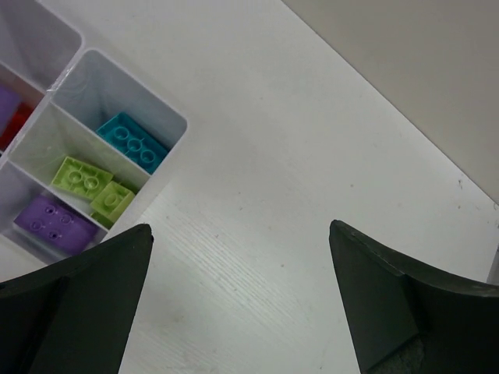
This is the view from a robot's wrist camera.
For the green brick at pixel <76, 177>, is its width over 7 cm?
No.

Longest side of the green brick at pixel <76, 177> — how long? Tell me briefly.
I'd say 4.5 cm.

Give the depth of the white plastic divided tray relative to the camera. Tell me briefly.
Looks like 24.1 cm.

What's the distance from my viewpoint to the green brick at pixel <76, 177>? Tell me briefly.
That's 30.9 cm.

